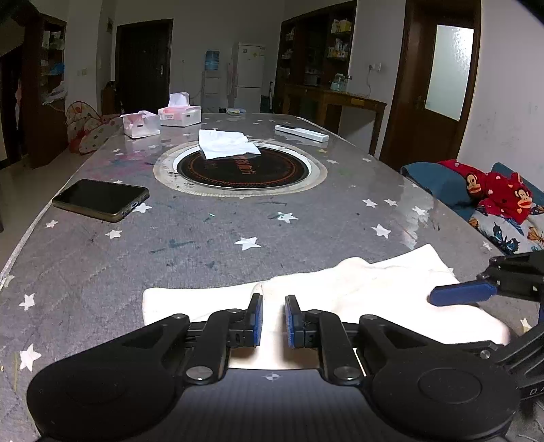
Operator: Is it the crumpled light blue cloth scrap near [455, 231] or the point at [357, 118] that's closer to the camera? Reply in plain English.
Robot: This photo doesn't show any crumpled light blue cloth scrap.
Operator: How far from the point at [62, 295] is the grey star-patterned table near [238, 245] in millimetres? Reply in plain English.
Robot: ~182 mm
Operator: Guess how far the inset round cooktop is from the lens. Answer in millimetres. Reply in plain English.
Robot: It's roughly 419 mm from the lens.
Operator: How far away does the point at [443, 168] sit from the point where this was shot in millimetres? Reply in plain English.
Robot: It's roughly 1106 mm from the lens.
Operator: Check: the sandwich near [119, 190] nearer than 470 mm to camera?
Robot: I can't see the sandwich here.
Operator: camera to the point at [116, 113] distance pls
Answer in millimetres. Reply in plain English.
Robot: Depth: 3177 mm.
